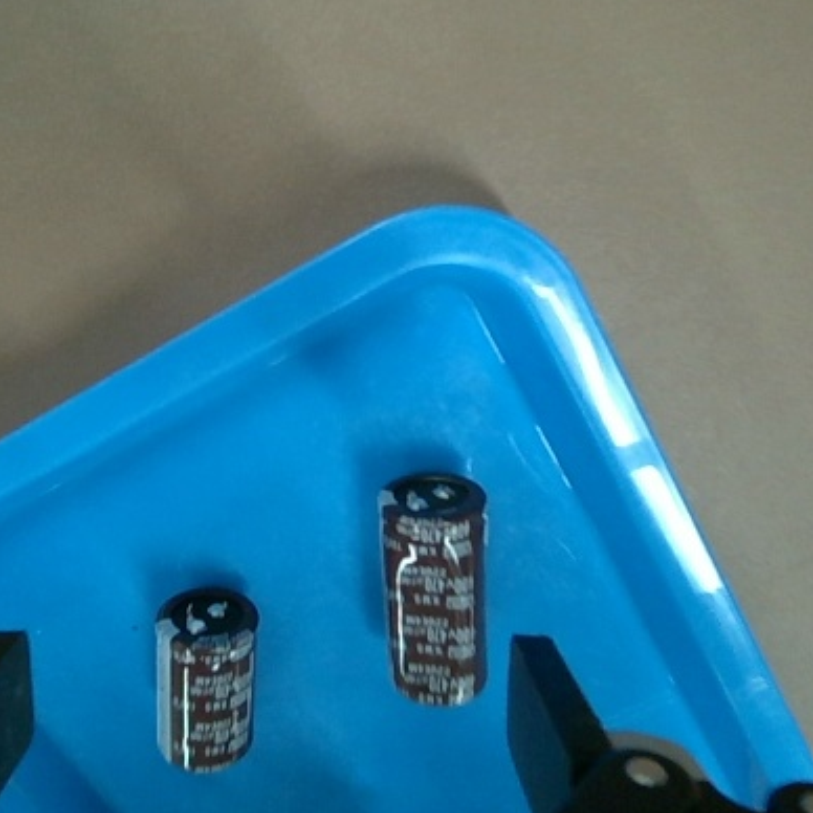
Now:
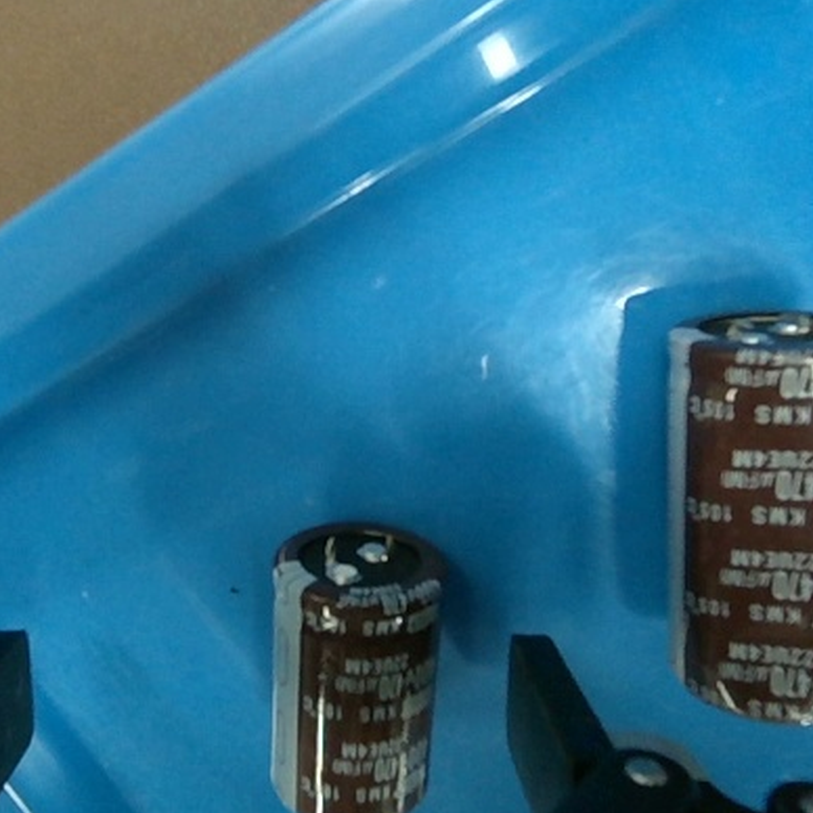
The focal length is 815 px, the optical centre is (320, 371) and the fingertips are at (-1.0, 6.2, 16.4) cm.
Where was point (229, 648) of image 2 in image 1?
[131, 663]
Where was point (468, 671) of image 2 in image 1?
[278, 673]
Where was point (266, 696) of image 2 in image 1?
[154, 692]
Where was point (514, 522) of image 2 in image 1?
[301, 586]
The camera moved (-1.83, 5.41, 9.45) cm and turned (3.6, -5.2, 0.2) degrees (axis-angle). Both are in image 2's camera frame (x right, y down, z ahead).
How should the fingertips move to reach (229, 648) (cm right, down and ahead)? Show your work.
Match in image 1: (131, 663)
Lens distortion: small
With the camera's turn undone = (131, 663) rotated by (-3.6, 5.2, -0.2) degrees = (205, 717)
Disparity in y = 717 - 648 = 69 px
Pixels from centre = 717 - 371 = 346 px
Depth = (focal length * move down - pixels from centre * move ahead) / disparity = (815 * 5.41 - 346 * 9.45) / 69 = (4409.15 - 3269.7) / 69 = 1139.45 / 69 = 16.5 cm
Right of the camera = (x - centre x) * depth / focal length = (229 - 320) * 16.5 / 815 = -1.8 cm
Down from the camera = (y - centre y) * depth / focal length = (648 - 371) * 16.5 / 815 = 5.6 cm
From the fingertips = (right, down, depth) - fingertips = (-1.8, 5.6, 16.5) - (-1.0, 6.2, 16.4) = (-0.8, -0.6, 0.1) cm
If I closed now, would that point be between the fingertips? yes
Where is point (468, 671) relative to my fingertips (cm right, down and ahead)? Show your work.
Match in image 1: (278, 673)
Lens distortion: small
With the camera's turn undone = (278, 673) rotated by (-3.6, 5.2, -0.2) degrees = (353, 733)
Disparity in x = 353 - 468 = -115 px
Pixels from centre = 353 - 320 = 33 px
Depth = (focal length * move right - pixels from centre * move ahead) / disparity = (815 * (-1.83) - 33 * 9.45) / (-115) = (-1491.45 - 311.85) / (-115) = -1803.3 / (-115) = 15.7 cm
Right of the camera = (x - centre x) * depth / focal length = (468 - 320) * 15.7 / 815 = 2.9 cm
Down from the camera = (y - centre y) * depth / focal length = (671 - 371) * 15.7 / 815 = 5.8 cm
From the fingertips = (right, down, depth) - fingertips = (2.9, 5.8, 15.7) - (-1.0, 6.2, 16.4) = (3.9, -0.4, -0.7) cm
If I closed now, would that point be between the fingertips? maybe
